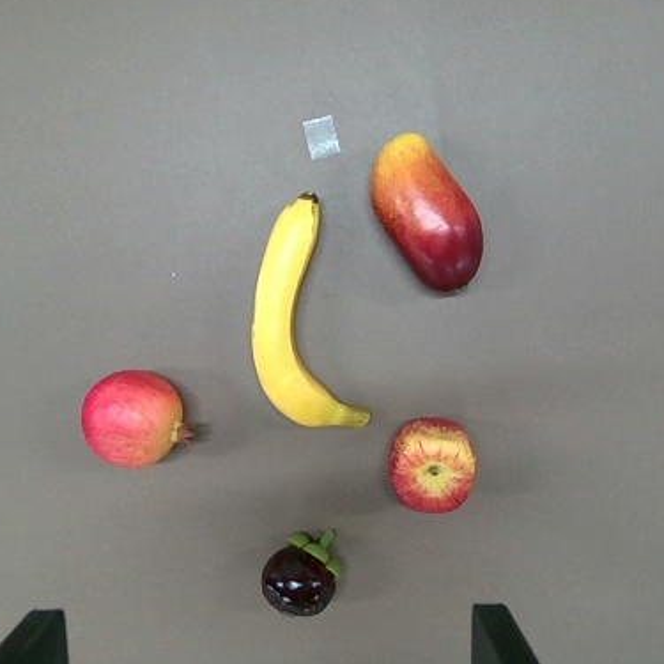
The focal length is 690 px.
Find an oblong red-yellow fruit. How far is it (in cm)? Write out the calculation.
Position in the image: (427, 213)
Opposite edges: (381, 149), (471, 278)
Apparent size = √((471 − 381)² + (278 − 149)²) = 157 px
Real size ≈ 11.6 cm
Distance from the camera = focal length × real size / apparent size = 690 × 11.6 / 157 = 51.0 cm
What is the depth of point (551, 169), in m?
0.533
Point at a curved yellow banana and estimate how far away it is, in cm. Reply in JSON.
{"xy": [285, 310], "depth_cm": 53.2}
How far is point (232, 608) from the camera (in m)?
0.608
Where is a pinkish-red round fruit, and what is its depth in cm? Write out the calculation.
Position in the image: (131, 418)
Opposite edges: (83, 435), (183, 402)
Apparent size = √((183 − 83)² + (435 − 402)²) = 105 px
Real size ≈ 7.9 cm
Distance from the camera = focal length × real size / apparent size = 690 × 7.9 / 105 = 51.9 cm
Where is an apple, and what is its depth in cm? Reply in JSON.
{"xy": [434, 464], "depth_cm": 51.3}
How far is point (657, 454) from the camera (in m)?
0.564
